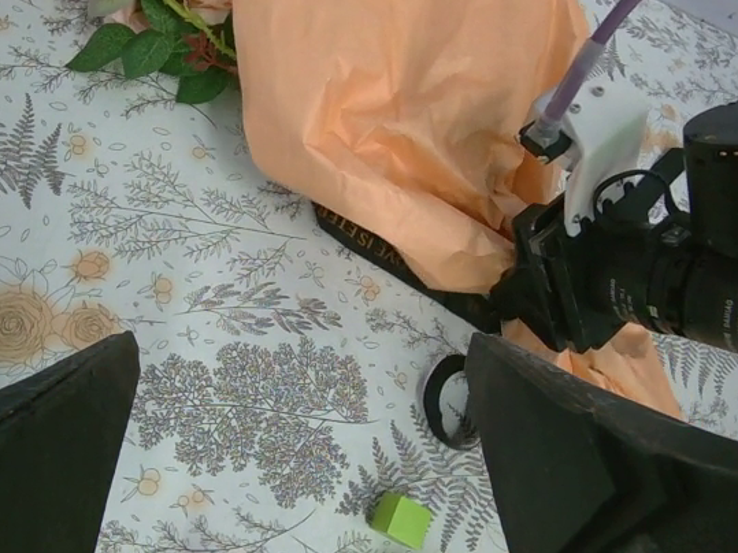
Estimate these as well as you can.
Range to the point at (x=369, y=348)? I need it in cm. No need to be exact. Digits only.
41

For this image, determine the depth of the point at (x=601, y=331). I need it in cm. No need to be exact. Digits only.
37

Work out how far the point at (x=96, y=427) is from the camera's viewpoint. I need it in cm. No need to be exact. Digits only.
12

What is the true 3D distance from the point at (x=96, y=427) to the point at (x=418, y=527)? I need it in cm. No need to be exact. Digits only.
29

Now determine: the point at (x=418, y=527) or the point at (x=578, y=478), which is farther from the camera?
point at (x=418, y=527)

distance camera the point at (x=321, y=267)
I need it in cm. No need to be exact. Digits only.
41

